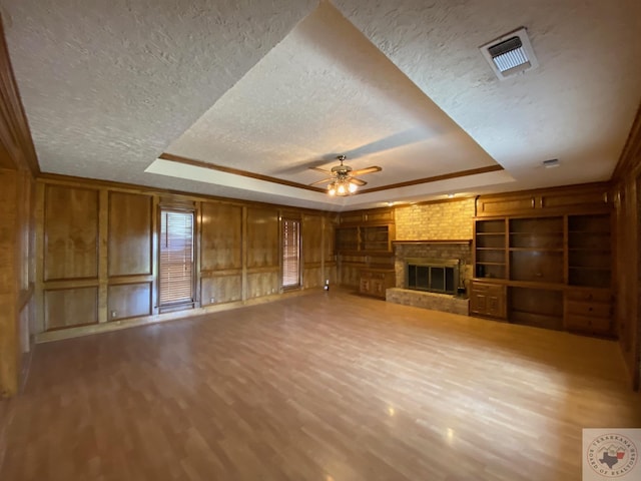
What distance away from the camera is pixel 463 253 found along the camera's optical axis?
6359mm

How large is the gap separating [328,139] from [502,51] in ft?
7.38

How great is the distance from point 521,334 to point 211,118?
574 cm

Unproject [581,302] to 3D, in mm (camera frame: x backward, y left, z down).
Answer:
(-4621, -4465, 1054)

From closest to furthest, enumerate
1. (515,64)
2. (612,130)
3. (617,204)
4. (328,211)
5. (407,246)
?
(515,64)
(612,130)
(617,204)
(407,246)
(328,211)

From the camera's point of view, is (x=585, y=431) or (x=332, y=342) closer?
(x=585, y=431)

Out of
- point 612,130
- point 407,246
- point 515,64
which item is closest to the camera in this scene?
point 515,64

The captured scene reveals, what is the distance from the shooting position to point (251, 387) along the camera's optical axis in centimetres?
287

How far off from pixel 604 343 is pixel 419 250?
3715mm

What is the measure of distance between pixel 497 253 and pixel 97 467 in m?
6.85

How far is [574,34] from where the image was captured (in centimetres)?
131

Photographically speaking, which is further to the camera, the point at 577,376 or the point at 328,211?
the point at 328,211

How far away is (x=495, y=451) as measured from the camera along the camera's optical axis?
1.98m

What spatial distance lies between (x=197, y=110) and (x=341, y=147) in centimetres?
206

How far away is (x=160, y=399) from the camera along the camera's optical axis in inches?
104

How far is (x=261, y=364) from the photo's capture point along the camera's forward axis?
3422mm

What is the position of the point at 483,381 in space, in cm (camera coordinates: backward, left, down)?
(-300, -181, 156)

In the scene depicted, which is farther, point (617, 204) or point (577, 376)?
point (617, 204)

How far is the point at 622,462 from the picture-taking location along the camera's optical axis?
1909 mm

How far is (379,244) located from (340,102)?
245 inches

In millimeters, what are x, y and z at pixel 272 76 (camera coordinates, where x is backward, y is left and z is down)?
(-2156, 380, -1308)

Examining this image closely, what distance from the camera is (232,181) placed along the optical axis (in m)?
5.11

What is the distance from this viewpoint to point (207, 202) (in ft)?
19.7
